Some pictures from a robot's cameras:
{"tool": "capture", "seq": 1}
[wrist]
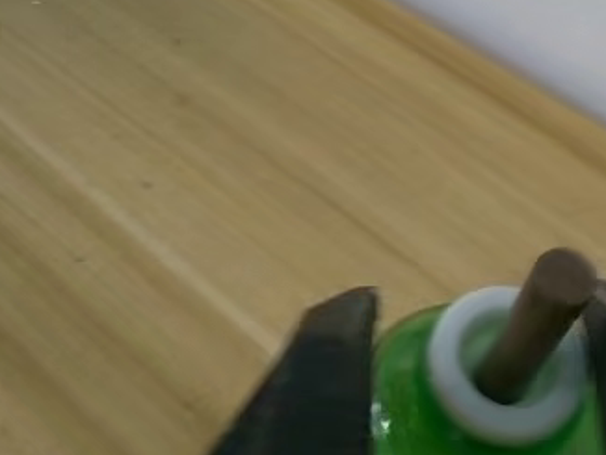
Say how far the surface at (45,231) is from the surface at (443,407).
11.2 cm
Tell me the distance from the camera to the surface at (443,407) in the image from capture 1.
9.0 cm
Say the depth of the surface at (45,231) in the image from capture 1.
17.1 cm
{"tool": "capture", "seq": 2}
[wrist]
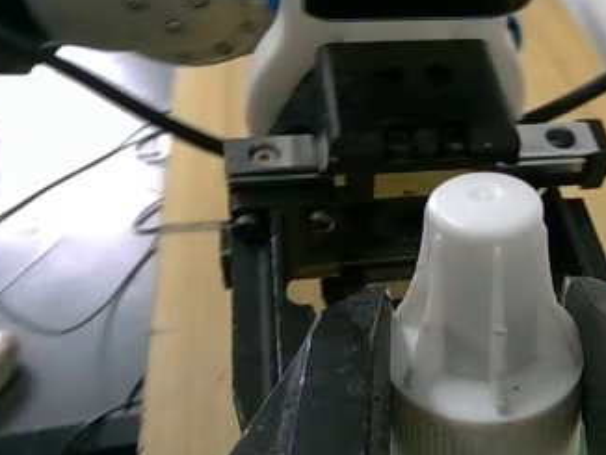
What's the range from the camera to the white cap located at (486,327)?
8.3 cm
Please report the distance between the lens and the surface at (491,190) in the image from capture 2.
8.5 cm
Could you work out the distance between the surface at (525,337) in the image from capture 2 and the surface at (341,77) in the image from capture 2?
7.4 cm
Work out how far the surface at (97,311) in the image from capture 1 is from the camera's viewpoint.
15.9 cm
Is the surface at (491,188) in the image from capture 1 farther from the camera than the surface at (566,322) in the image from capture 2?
yes
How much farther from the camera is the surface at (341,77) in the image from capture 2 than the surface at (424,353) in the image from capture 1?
4.7 cm
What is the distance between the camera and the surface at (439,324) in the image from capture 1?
9.3 cm
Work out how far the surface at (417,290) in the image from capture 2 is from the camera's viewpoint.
9.0 cm
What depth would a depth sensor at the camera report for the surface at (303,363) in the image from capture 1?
7.8 cm
